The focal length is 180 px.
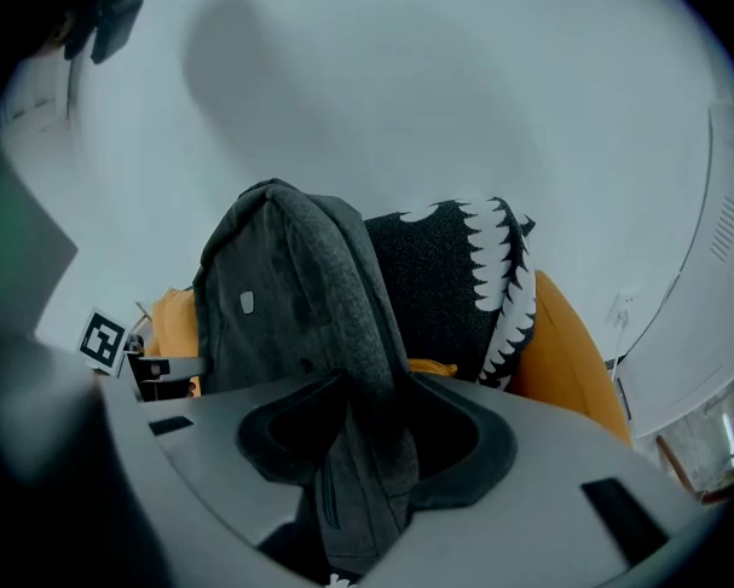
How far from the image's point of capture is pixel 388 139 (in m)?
0.17

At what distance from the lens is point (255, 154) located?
7.94 inches

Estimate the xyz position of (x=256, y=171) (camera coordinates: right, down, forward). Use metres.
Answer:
(-0.168, -0.183, 0.219)

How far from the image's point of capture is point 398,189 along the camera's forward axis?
0.20 metres

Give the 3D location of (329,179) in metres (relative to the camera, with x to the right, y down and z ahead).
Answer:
(-0.050, -0.148, 0.211)

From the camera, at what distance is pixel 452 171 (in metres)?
0.17

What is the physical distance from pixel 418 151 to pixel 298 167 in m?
0.16

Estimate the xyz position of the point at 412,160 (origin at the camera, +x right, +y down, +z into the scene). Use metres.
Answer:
(0.052, -0.153, 0.175)

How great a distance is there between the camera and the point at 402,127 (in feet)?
0.50

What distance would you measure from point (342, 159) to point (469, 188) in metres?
0.16

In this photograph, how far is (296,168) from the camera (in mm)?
209

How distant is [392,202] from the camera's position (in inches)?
8.29

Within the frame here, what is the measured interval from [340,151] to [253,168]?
0.14 metres

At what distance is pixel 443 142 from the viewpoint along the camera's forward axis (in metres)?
0.15

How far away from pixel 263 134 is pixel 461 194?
275 millimetres

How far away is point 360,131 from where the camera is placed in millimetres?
165
